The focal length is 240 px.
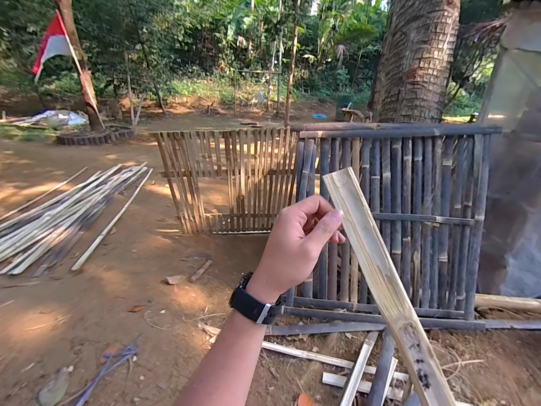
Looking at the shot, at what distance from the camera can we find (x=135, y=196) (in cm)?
255.8

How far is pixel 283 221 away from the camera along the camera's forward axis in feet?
0.88

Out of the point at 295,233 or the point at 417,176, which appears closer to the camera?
the point at 295,233

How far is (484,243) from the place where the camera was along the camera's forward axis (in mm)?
1360

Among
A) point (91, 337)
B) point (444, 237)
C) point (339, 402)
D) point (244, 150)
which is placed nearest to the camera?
point (339, 402)

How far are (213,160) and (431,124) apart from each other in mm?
1179

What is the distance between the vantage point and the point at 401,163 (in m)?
1.15

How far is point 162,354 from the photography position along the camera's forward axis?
958 millimetres

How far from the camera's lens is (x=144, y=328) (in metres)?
1.05

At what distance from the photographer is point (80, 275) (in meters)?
1.39

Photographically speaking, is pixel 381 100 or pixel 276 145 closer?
pixel 381 100

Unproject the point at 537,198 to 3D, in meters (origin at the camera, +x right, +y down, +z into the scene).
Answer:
(1.232, -0.020, 1.113)

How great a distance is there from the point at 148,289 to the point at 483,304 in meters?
1.67

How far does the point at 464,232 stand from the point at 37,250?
241.1 cm

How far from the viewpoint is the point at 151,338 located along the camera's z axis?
1016 millimetres

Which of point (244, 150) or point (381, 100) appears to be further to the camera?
point (244, 150)

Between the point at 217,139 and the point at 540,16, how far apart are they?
5.611ft

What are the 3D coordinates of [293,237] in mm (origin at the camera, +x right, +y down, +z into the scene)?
(25, 37, 258)

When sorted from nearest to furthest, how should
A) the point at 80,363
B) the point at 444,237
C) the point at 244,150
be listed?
the point at 80,363
the point at 444,237
the point at 244,150

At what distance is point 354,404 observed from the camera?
82.6cm

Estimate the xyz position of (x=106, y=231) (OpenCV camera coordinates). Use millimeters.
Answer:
(-1241, 219, 1830)

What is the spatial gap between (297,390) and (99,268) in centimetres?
129.7

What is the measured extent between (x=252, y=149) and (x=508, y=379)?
1.51 metres
